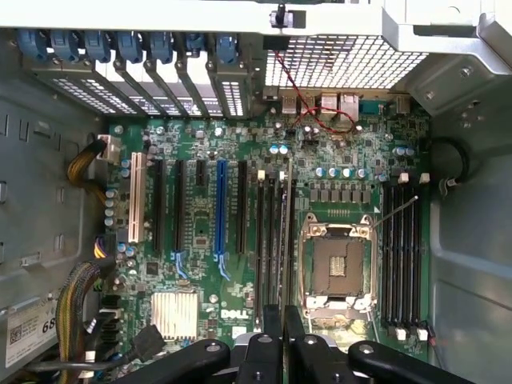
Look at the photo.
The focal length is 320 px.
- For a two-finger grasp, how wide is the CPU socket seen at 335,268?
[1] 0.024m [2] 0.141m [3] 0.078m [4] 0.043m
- [3]
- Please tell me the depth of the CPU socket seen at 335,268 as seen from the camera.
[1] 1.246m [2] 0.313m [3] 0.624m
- [2]
